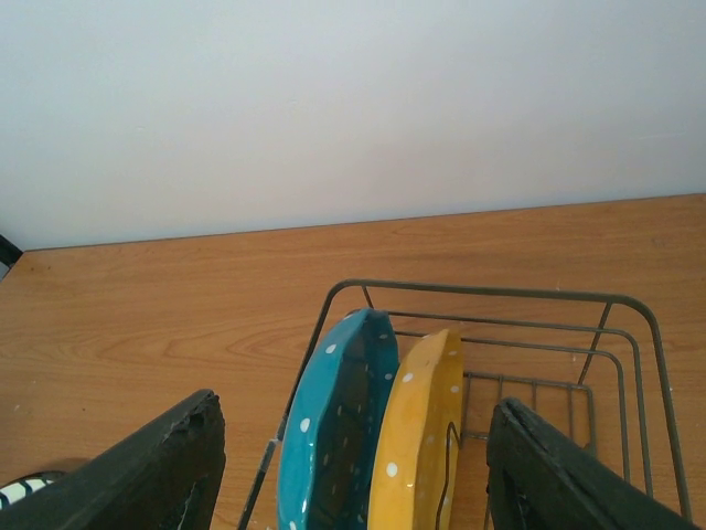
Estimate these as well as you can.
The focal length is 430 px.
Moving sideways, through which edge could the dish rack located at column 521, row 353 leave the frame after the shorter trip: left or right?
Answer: Right
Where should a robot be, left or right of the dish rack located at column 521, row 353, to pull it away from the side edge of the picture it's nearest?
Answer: Left
